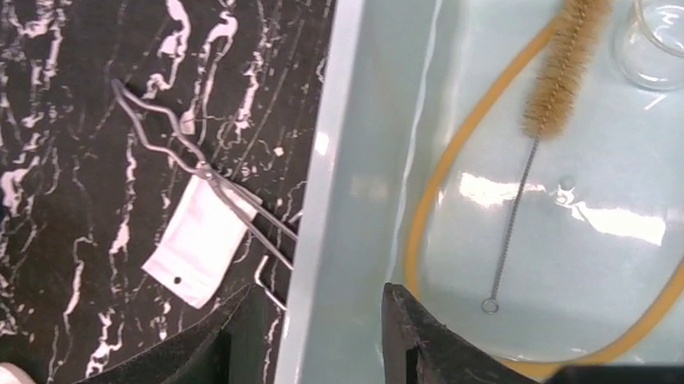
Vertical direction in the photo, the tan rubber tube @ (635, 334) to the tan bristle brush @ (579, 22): up.
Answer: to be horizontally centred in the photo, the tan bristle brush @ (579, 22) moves left.
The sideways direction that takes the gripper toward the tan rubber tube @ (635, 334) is right.
